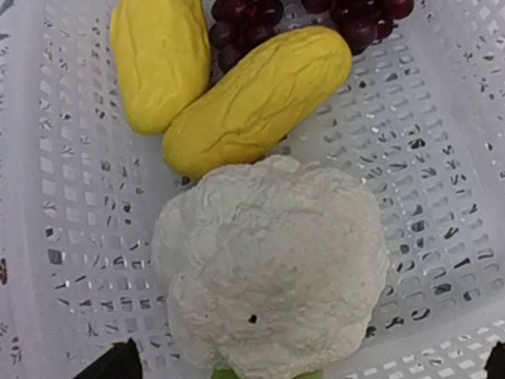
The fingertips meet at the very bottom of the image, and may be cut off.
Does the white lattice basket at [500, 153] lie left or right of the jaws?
right
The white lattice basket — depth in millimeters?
232 mm
